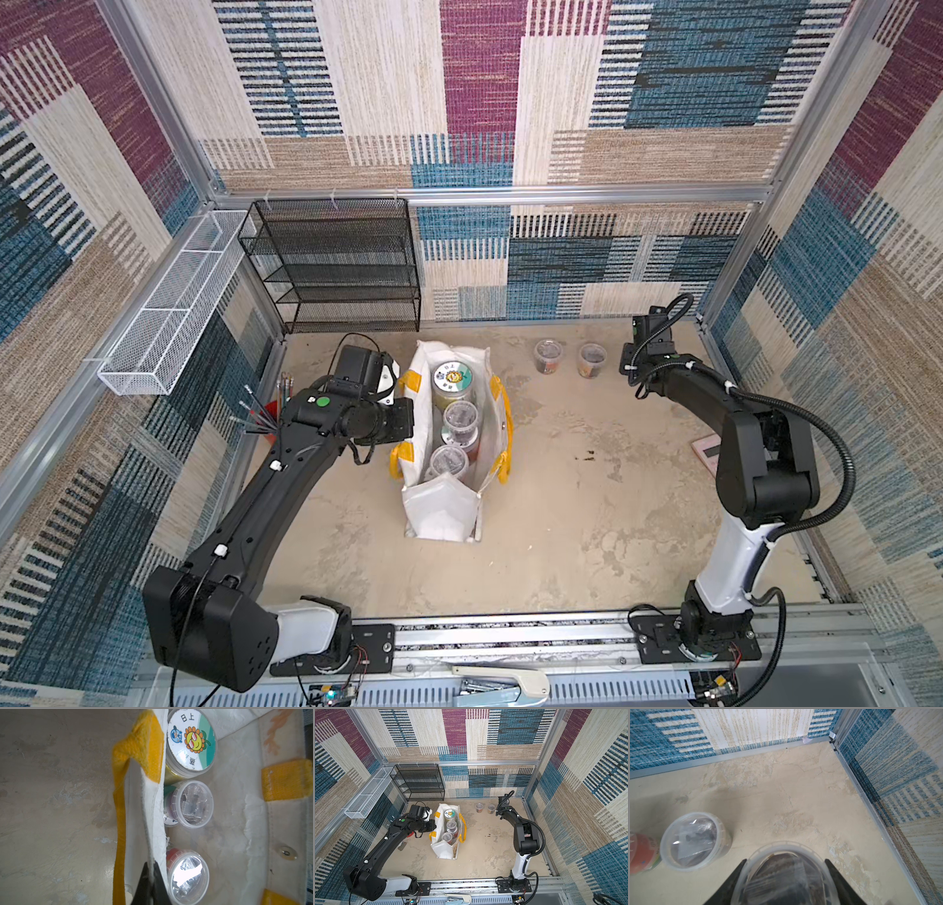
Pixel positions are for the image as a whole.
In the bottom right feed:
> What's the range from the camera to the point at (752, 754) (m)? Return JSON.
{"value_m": 0.291}
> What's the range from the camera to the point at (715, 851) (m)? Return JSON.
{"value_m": 0.136}
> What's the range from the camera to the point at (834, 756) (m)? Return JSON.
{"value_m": 0.298}
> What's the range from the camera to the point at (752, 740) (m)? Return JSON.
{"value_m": 0.288}
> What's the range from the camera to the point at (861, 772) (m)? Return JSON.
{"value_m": 0.319}
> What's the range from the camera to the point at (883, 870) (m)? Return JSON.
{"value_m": 0.214}
